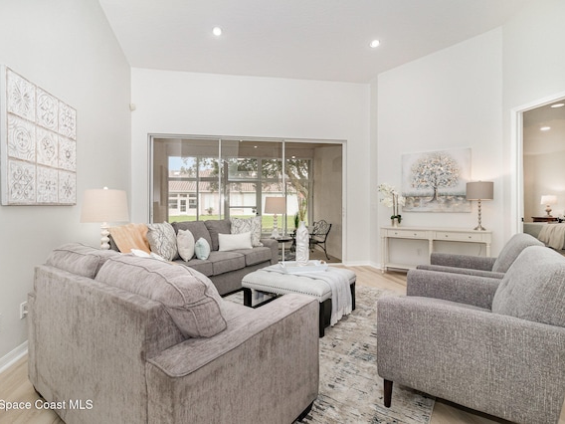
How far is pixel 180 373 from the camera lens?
872mm

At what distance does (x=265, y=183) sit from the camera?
5486mm

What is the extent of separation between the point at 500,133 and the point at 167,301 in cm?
498

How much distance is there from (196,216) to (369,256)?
3.29m

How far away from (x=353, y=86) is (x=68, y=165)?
15.8 feet

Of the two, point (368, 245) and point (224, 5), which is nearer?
point (224, 5)

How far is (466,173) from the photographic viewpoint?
4.57 m

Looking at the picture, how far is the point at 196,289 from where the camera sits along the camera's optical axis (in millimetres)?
1050

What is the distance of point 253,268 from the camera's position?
415 cm

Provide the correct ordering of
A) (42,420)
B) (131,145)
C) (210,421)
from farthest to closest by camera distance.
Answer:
(131,145) > (42,420) > (210,421)

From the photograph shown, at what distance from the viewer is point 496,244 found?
169 inches

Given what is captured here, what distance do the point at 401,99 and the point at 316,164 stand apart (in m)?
1.80

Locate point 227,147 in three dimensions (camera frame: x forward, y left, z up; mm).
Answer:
(5328, 997, 1154)

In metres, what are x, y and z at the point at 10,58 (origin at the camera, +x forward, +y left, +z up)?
(2.07, 1.94, 1.09)

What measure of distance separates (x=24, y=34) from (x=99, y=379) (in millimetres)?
2600

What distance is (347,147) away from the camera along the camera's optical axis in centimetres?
564

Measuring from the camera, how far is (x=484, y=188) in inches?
164

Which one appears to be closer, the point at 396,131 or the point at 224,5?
the point at 224,5

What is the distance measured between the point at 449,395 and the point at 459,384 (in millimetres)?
83

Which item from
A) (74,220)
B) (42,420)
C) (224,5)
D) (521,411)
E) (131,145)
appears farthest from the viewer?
(131,145)

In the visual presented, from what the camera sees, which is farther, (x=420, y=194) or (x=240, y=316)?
(x=420, y=194)

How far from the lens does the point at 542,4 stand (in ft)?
11.9

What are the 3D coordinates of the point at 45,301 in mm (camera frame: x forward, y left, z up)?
(1471, 1196, -448)
